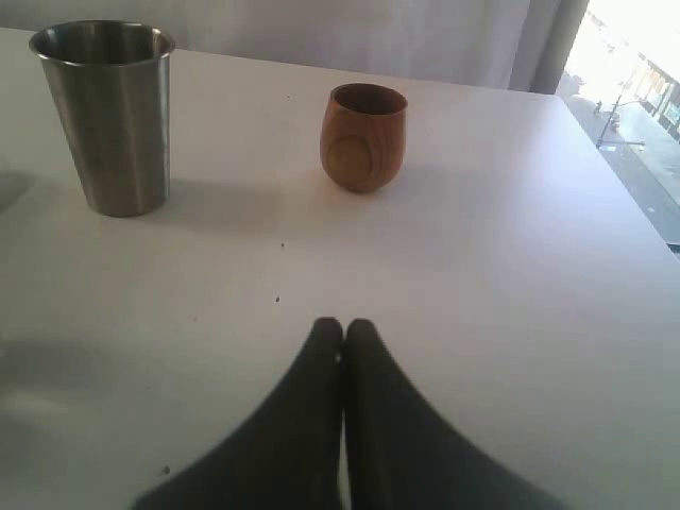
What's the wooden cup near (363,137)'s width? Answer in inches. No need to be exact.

Around 3 inches across.

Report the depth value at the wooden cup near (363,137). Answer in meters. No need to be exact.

Depth: 0.42 meters.

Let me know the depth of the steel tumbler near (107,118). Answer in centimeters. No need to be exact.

Close to 34 centimeters.

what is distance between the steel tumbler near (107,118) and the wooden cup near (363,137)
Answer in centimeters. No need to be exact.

Roughly 19 centimeters in a straight line.

